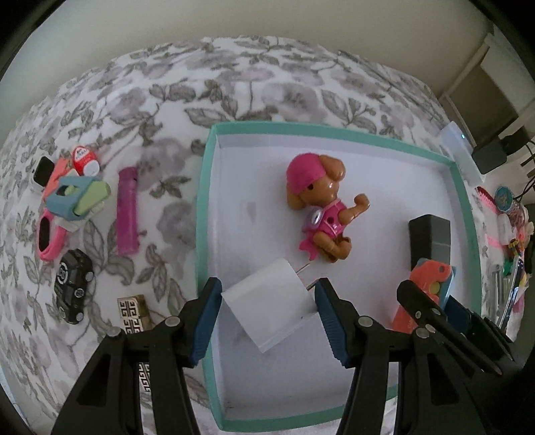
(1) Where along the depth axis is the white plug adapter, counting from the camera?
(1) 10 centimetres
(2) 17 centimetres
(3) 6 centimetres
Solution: 1
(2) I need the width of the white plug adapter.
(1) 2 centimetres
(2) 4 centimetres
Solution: 2
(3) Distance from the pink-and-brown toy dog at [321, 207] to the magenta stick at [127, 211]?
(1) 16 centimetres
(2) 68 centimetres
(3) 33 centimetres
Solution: 1
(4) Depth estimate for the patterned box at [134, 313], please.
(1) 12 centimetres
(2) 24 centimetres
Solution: 1
